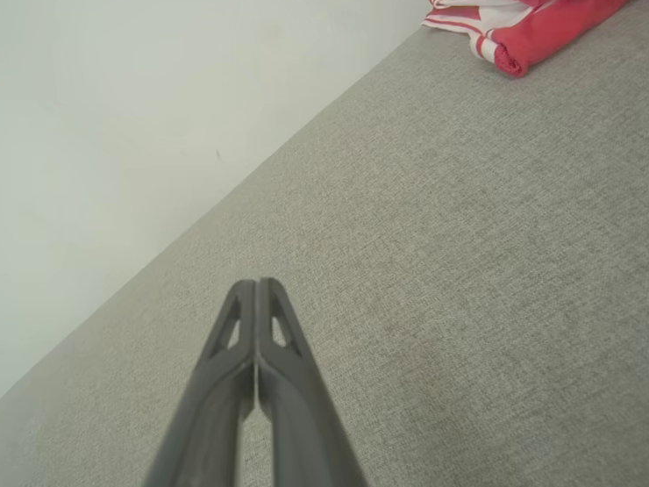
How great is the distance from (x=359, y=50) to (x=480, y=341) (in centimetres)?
51.1

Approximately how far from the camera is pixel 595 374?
14.6cm

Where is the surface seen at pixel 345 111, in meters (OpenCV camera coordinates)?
(0.017, -0.117, 0.403)

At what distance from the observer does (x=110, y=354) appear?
1.146 feet

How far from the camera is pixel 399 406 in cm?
17.5

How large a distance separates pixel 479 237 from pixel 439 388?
0.240ft

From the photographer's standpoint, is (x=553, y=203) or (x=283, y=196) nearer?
(x=553, y=203)

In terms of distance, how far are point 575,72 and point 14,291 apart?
0.795 metres

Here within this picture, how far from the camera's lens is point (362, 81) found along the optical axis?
0.433 meters

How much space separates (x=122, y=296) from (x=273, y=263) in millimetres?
233

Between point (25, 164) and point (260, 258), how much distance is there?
48.7 cm

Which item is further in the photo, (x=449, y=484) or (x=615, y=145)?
(x=615, y=145)

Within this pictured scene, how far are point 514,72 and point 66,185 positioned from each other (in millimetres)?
594

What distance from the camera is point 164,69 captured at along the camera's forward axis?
1.842 feet

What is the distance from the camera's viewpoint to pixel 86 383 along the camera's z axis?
0.345 meters

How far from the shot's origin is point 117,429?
0.884 feet

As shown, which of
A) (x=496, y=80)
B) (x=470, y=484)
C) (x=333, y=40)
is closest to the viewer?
(x=470, y=484)

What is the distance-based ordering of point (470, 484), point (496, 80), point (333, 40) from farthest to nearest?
1. point (333, 40)
2. point (496, 80)
3. point (470, 484)

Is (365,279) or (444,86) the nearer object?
(365,279)

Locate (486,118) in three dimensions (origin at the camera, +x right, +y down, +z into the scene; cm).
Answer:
(8.9, -6.9, 25.9)

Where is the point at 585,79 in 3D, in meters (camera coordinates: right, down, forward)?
(0.127, -0.080, 0.233)

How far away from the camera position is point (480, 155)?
0.242 meters

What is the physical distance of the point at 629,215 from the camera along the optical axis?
0.572 feet
